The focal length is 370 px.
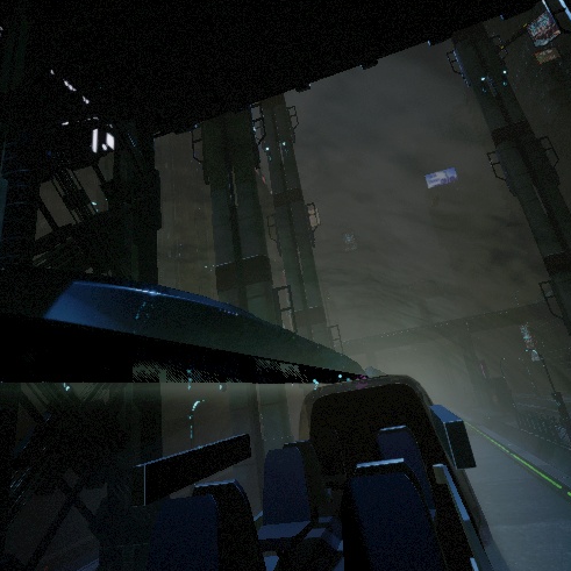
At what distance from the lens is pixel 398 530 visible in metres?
2.01

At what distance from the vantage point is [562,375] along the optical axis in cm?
5550

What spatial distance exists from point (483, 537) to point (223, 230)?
50.5ft

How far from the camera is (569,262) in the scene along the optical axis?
66.9 feet

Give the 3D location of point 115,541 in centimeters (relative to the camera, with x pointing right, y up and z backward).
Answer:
(-260, -390, -605)

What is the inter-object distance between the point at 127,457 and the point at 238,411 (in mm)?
7283

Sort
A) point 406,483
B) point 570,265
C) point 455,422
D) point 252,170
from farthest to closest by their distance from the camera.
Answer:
point 570,265
point 252,170
point 455,422
point 406,483

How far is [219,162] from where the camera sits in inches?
643

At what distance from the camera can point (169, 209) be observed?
55040 mm

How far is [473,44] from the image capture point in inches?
994

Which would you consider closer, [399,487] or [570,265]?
[399,487]

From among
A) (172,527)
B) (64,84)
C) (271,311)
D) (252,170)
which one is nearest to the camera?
(172,527)

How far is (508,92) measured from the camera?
77.9 ft

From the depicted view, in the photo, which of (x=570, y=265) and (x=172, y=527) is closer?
(x=172, y=527)

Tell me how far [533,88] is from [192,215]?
6368 cm

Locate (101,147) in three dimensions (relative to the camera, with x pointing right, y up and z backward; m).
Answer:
(-4.08, 3.09, -8.21)

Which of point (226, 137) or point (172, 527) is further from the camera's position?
point (226, 137)

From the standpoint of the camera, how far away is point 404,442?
3.87 meters

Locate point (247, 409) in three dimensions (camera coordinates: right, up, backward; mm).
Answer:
(-1324, -4300, -13324)

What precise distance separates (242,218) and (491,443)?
2943cm

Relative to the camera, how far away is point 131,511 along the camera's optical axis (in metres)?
5.77

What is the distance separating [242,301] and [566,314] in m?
18.1

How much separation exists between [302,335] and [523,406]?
36.6m
